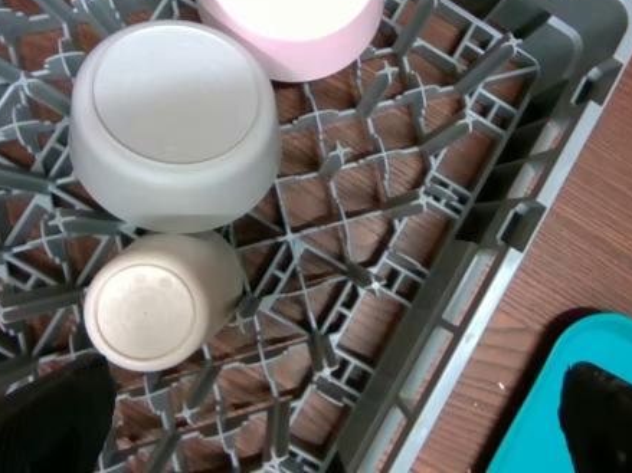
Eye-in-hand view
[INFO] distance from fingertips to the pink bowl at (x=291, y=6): 21.9 centimetres
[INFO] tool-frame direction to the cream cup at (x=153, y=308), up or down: down
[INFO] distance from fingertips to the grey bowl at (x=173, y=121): 17.4 centimetres
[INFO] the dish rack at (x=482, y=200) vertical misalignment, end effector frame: down 6.3 centimetres
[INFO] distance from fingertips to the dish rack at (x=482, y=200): 25.8 centimetres
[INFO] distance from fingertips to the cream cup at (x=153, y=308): 15.0 centimetres
